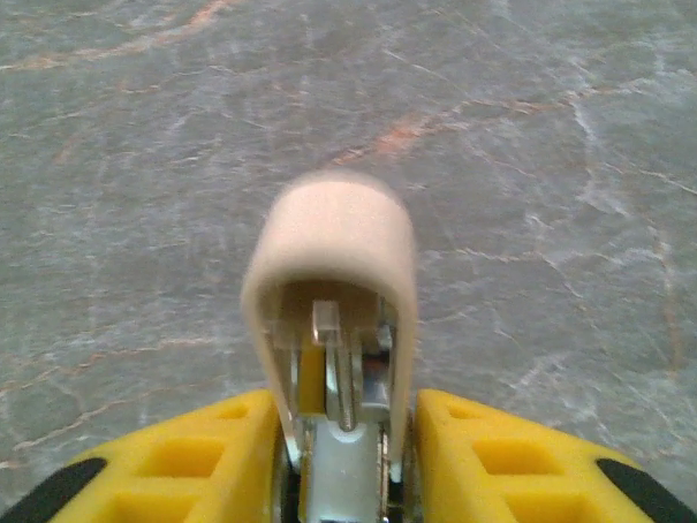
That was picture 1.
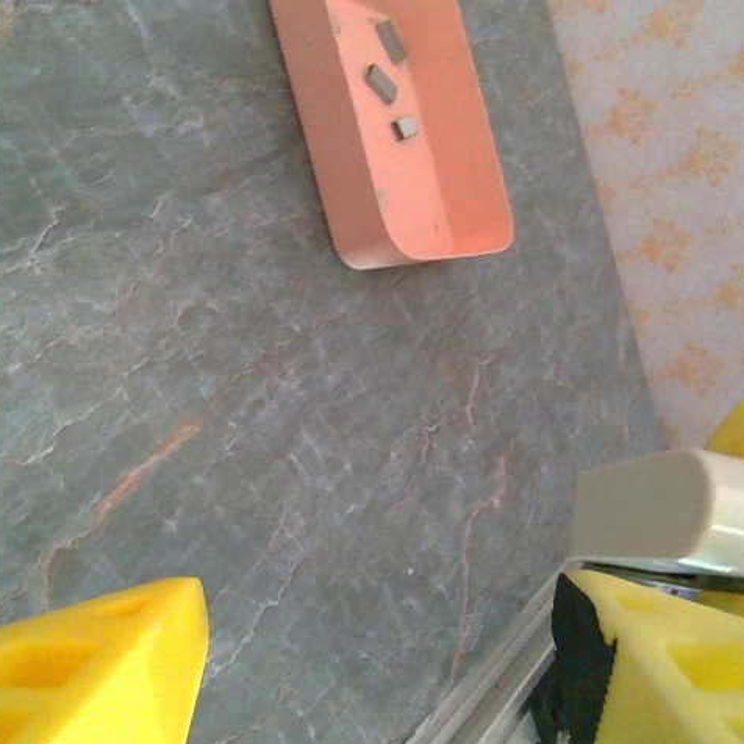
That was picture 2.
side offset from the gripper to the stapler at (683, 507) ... 2.2 inches to the right
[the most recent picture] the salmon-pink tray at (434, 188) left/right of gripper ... right
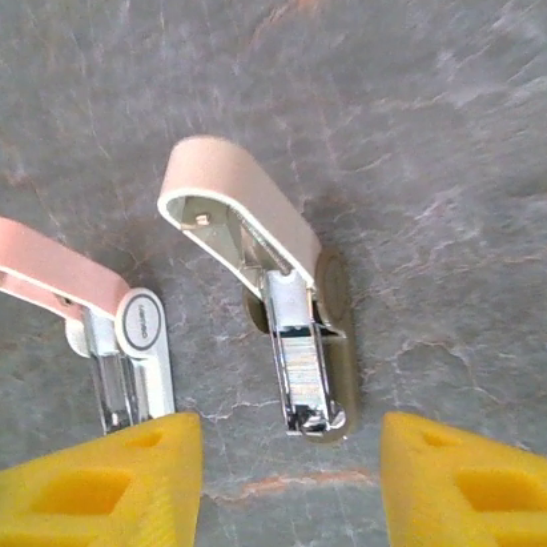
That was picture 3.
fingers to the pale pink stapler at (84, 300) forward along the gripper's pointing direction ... 3.1 inches
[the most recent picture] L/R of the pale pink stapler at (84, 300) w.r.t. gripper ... left
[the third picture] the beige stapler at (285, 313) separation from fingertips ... 2.7 inches
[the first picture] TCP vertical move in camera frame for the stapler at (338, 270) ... up
